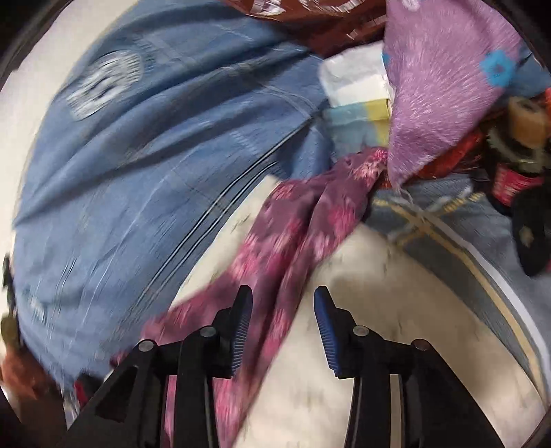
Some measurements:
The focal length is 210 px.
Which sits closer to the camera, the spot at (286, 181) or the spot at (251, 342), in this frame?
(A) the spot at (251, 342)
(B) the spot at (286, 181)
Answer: A
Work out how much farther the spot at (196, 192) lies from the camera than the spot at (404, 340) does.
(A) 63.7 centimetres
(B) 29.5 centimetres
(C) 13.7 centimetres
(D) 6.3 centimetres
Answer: C
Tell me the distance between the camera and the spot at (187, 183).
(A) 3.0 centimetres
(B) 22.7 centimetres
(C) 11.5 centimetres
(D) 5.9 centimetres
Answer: B
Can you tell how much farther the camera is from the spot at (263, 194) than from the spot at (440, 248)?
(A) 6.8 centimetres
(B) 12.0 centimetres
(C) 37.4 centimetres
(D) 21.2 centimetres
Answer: B
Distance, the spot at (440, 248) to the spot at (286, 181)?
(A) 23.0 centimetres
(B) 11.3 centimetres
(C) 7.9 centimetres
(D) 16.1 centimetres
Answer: D
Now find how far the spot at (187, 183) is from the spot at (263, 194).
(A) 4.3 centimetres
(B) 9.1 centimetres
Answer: B
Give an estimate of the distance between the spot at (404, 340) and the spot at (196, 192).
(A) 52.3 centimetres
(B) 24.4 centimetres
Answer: B
